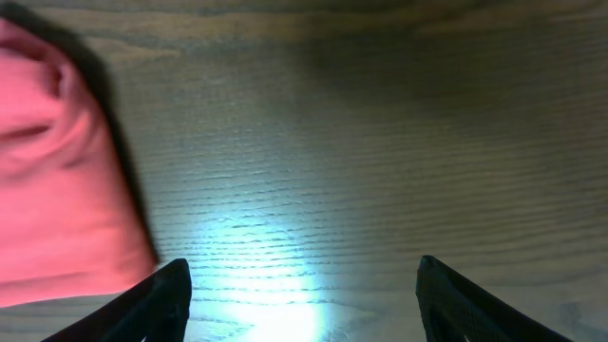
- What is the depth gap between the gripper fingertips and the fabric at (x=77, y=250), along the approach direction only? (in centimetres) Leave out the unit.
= 8.4
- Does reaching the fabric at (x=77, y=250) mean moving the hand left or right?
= left
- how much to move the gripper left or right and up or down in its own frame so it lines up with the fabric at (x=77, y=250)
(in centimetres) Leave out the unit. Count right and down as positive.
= (-14.5, 5.8)
